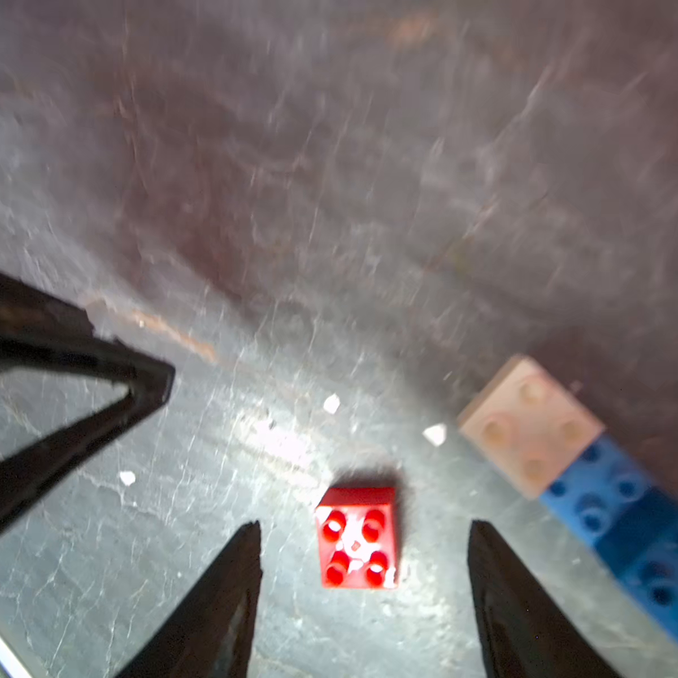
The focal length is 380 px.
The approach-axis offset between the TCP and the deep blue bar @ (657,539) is 1.8 cm.
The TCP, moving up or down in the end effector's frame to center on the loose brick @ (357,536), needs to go 5.1 cm down.
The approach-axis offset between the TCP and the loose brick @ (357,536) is 4.2 cm.
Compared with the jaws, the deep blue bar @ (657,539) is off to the right.
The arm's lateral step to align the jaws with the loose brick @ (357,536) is 0.2 cm left.
